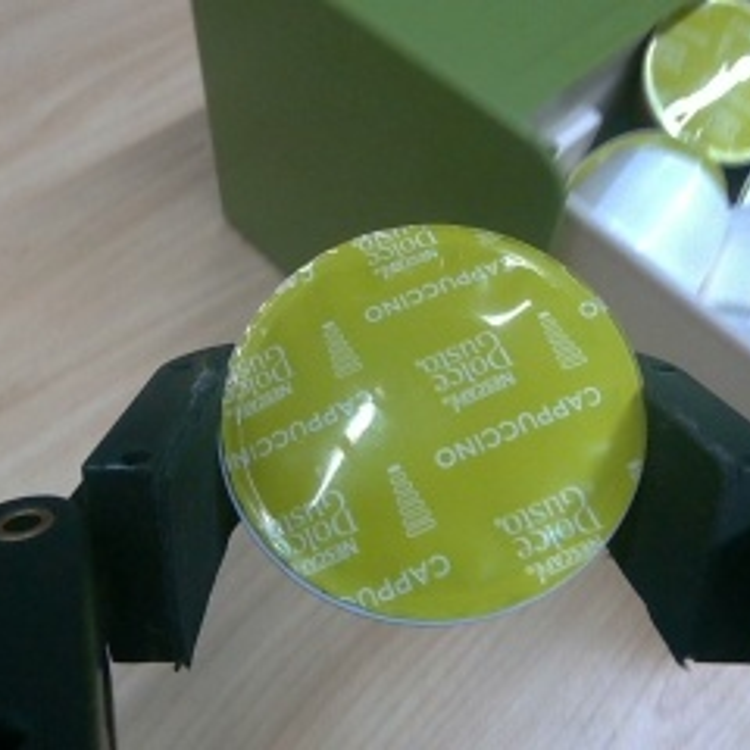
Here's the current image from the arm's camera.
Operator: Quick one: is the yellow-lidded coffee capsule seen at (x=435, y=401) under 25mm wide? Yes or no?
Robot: No
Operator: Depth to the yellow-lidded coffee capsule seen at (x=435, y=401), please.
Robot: Depth: 0.076m.
